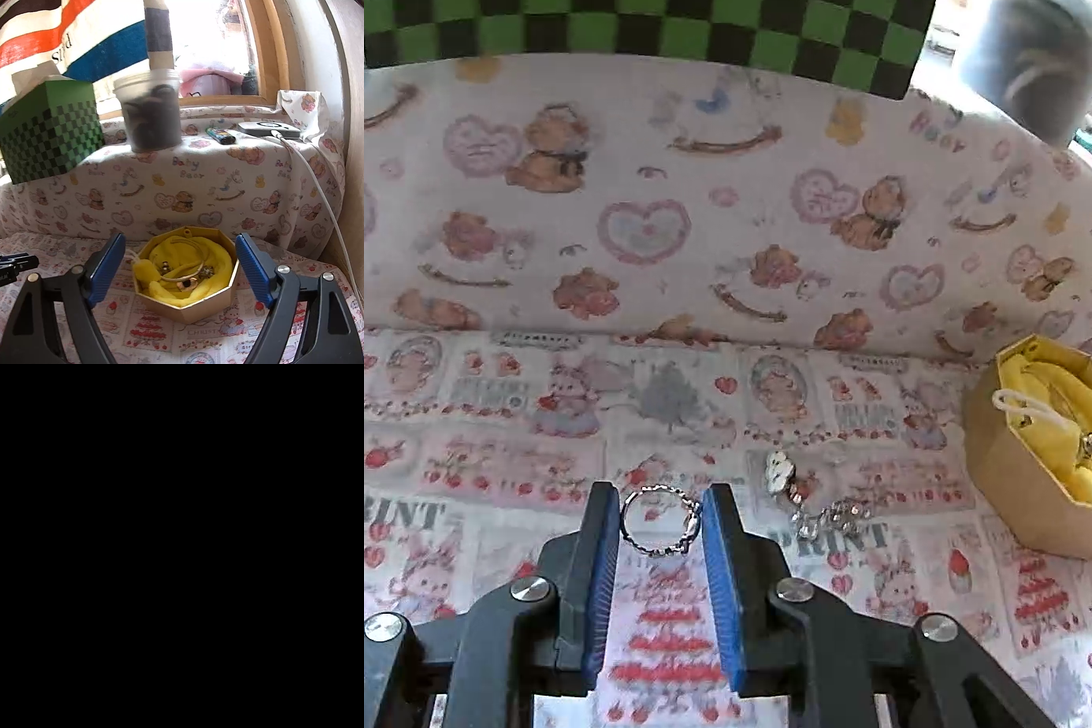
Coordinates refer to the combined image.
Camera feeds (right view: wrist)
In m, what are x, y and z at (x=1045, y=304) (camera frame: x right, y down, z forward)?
(0.198, -0.037, 0.252)

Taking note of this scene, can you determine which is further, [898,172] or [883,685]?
[898,172]

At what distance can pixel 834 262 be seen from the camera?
0.213 m

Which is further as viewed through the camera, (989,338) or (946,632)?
(989,338)

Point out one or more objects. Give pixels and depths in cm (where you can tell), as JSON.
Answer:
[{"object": "gold box", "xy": [1051, 509], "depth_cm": 17.9}, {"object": "silver ring", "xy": [660, 523]}]

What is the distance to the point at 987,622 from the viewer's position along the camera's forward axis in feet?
0.547

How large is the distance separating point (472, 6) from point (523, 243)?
0.103 metres

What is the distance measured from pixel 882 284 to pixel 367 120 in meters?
0.233

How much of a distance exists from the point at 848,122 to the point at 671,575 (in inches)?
6.96

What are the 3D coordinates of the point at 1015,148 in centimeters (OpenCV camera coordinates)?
(13.2, -9.4, 17.3)

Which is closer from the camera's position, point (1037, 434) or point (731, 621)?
point (731, 621)

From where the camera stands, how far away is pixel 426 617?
122 millimetres

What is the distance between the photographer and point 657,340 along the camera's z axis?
9.17 inches

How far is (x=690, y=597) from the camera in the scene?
15.6cm

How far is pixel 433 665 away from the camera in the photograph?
56mm

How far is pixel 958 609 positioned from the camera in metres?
0.169

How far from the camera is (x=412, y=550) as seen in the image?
0.444 ft

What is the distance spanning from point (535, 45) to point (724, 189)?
0.301 ft
